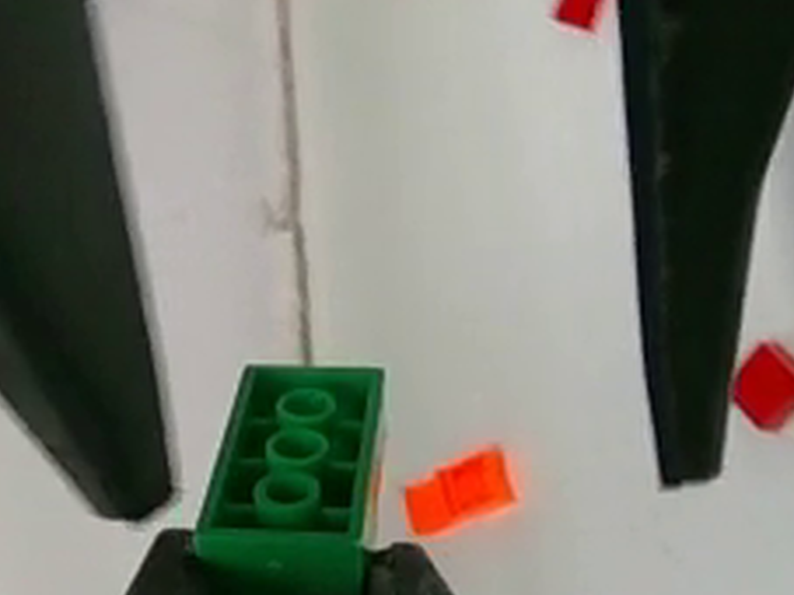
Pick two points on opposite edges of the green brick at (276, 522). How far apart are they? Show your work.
Real span ≈ 1.7 cm
Endpoints: (202, 518), (370, 529)
Span in pixels = √((370 - 202)² + (529 - 518)²) = 168 px
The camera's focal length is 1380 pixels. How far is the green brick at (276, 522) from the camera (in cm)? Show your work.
Distance = focal length · real span / span in pixels = 1380 · 1.7 / 168 = 14.0 cm
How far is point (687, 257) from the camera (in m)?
0.111
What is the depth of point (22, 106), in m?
0.128
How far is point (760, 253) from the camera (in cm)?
34.6
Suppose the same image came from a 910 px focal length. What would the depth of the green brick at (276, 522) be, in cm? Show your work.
Distance = focal length · real span / span in pixels = 910 · 1.7 / 168 = 9.2 cm
